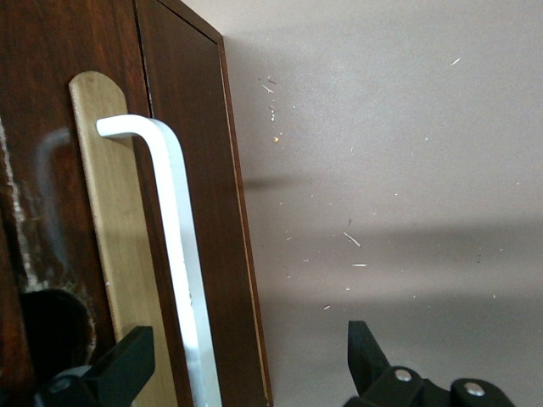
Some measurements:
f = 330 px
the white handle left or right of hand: left
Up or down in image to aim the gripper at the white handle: up
